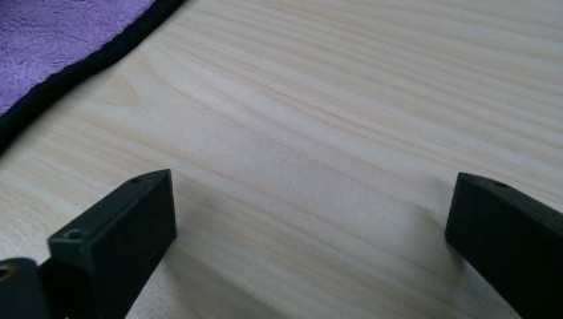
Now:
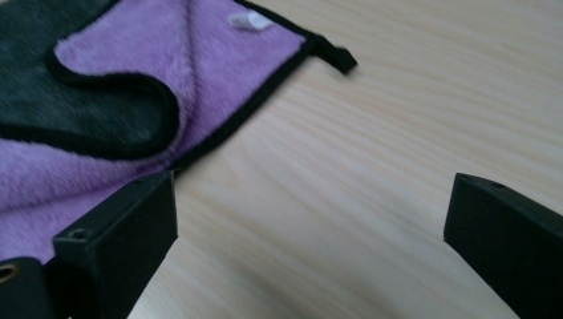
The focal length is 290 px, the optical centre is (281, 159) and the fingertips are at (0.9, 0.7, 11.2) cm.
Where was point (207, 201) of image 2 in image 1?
[101, 123]
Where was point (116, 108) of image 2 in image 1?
out of view
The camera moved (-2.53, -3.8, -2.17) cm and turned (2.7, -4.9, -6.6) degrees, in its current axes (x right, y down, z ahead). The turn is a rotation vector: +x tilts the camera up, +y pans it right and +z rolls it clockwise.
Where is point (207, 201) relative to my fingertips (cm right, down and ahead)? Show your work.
In image 1: (101, 123)
Lens distortion: small
Without the rotation = (101, 123) rotated by (-2.7, 4.9, 6.6) degrees = (139, 120)
Disparity in y = 120 - 201 = -81 px
Pixels from centre = 120 - 159 = -39 px
Depth = (focal length × move down - pixels from centre × move ahead) / disparity = (290 × (-3.8) - (-39) × (-2.17)) / (-81) = (-1102 - 84.63) / (-81) = -1186.63 / (-81) = 14.6 cm
Right of the camera = (x - centre x) × depth / focal length = (207 - 281) × 14.6 / 290 = -3.7 cm
Down from the camera = (y - centre y) × depth / focal length = (201 - 159) × 14.6 / 290 = 2.1 cm
Offset = (right, down, depth) - fingertips = (-3.7, 2.1, 14.6) - (0.9, 0.7, 11.2) = (-4.6, 1.4, 3.4) cm
Between the fingers? no
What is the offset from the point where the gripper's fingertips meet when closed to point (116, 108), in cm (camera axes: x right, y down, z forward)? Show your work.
In image 1: out of view, so can't triangulate
Depth by eye ≈ 15.8 cm
Right of the camera = (x - centre x) × depth / focal length = (116 - 281) × 15.8 / 290 = -9.0 cm
Down from the camera = (y - centre y) × depth / focal length = (108 - 159) × 15.8 / 290 = -2.8 cm
Offset = (right, down, depth) - fingertips = (-9.0, -2.8, 15.8) - (0.9, 0.7, 11.2) = (-9.9, -3.5, 4.6) cm
Between the fingers? no
